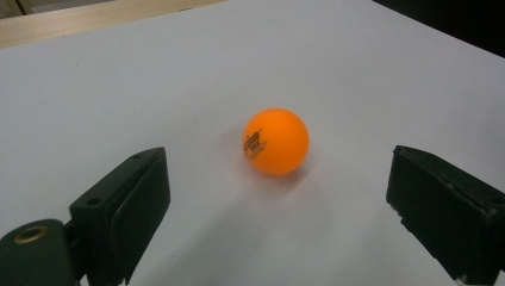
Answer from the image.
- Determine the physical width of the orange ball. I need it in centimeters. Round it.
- 4 cm
